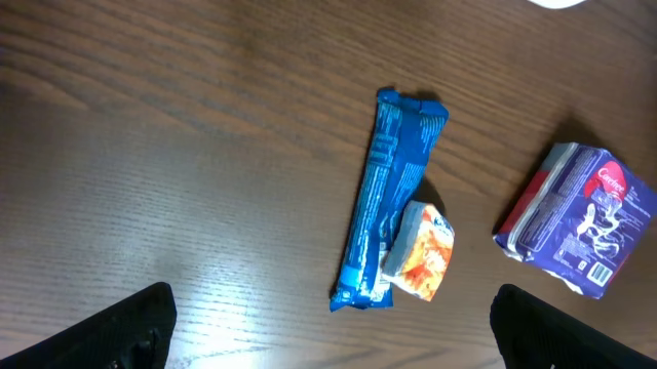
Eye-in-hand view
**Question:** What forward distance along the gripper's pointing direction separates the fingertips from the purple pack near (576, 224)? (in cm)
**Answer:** 18.6

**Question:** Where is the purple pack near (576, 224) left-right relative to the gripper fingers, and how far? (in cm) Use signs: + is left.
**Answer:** -22.6

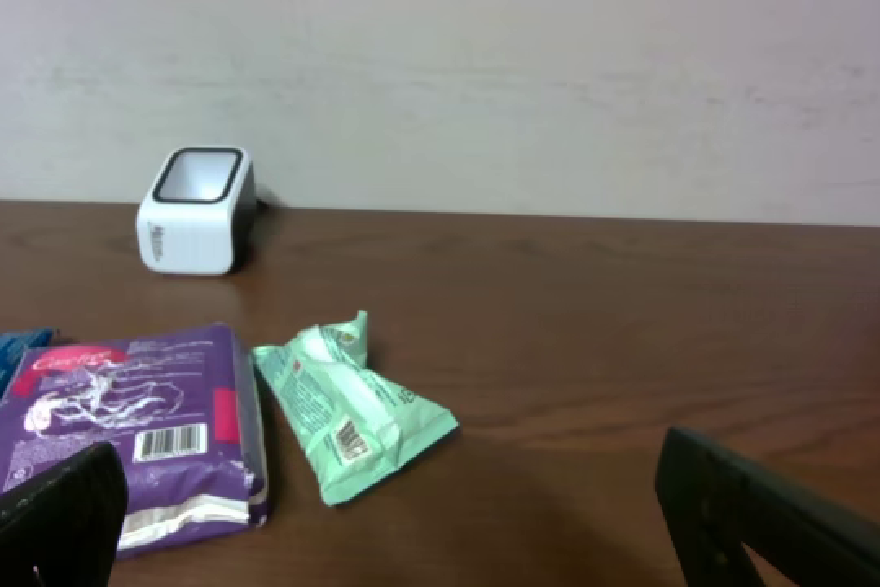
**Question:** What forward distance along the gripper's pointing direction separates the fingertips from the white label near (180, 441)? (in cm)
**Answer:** 12.1

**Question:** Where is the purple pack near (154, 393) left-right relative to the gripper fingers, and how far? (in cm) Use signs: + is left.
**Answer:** 11.5

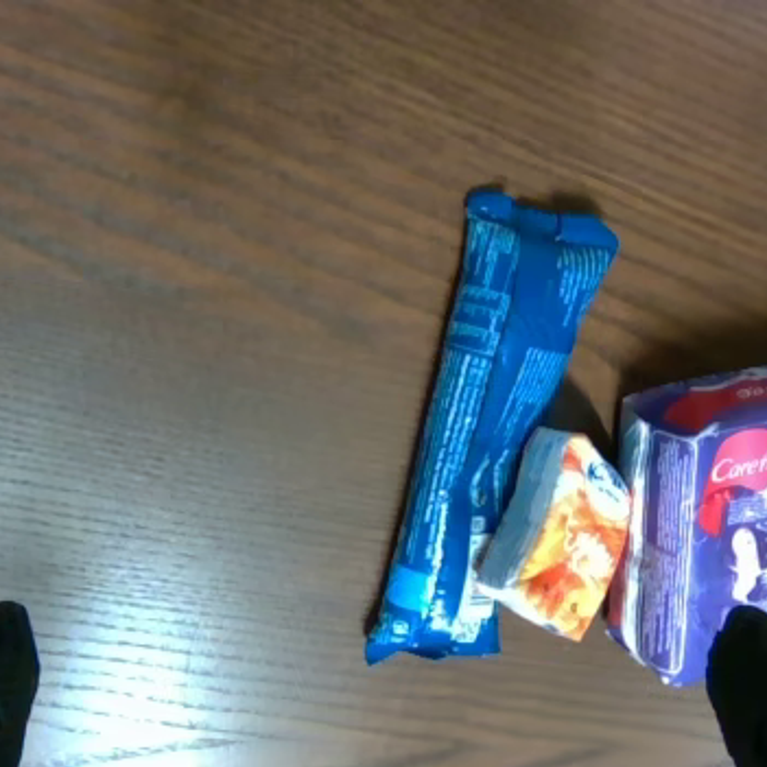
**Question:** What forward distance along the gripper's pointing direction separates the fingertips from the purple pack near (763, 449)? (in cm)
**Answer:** 17.1

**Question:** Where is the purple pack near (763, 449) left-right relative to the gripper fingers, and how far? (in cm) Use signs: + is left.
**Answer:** -15.7

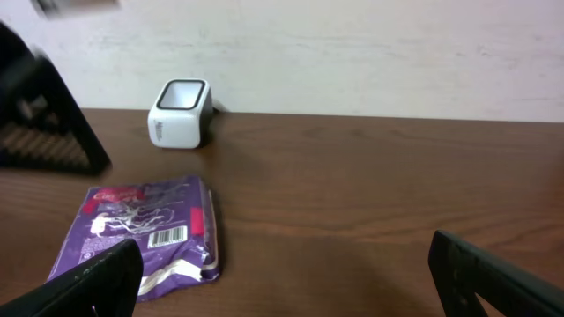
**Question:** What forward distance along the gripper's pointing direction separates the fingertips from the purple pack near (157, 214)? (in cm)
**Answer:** 14.7

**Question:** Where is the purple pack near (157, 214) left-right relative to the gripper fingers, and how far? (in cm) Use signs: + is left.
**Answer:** 11.5

